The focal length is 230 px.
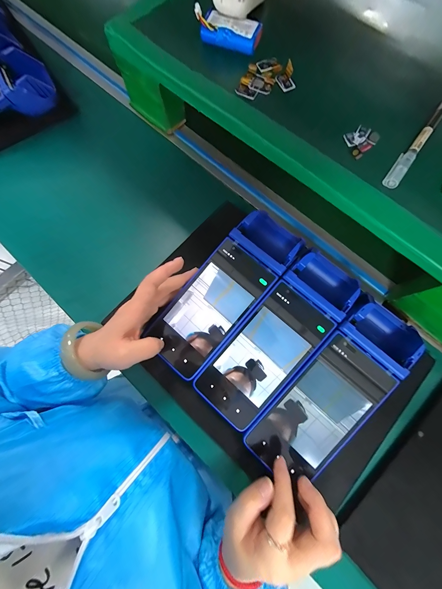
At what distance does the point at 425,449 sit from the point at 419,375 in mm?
81

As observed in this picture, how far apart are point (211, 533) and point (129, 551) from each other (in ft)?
0.43

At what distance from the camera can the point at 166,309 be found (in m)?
0.28

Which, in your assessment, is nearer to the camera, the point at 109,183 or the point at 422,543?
the point at 422,543

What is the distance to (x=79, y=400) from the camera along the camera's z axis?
0.885ft

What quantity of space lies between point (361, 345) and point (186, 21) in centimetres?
45.6

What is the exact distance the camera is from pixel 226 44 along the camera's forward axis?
0.26 m

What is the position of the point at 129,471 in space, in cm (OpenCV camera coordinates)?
(-8.8, 17.1, 22.5)

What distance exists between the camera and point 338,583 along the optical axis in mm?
274

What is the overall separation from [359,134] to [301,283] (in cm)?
16.9

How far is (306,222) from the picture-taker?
344mm

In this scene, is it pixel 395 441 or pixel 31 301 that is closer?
pixel 395 441

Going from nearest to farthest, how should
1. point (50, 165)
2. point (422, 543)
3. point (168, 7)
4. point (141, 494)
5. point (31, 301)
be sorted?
point (141, 494) → point (422, 543) → point (168, 7) → point (50, 165) → point (31, 301)

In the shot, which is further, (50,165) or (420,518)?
(50,165)

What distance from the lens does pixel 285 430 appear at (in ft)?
0.82

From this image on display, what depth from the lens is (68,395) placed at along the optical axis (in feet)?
0.87

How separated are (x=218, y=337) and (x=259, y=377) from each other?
0.209ft

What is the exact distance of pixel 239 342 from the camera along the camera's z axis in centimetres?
27.0

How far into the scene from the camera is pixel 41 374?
0.25 m

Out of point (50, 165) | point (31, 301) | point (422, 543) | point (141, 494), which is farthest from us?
point (31, 301)

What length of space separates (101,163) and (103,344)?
0.32 meters

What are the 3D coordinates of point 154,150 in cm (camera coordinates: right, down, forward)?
(-11.7, -25.6, 41.5)

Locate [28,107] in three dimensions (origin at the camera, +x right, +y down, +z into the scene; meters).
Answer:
(-0.299, -0.290, 0.362)
